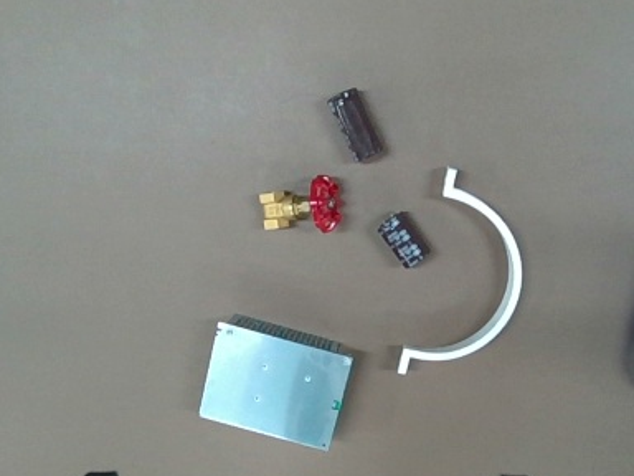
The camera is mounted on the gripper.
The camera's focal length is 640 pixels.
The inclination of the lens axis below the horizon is 80 deg.
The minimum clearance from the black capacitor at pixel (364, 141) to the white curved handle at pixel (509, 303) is 60 mm.
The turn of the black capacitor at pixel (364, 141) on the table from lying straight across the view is 64 deg.
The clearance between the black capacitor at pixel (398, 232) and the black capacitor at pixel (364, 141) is 53 mm.
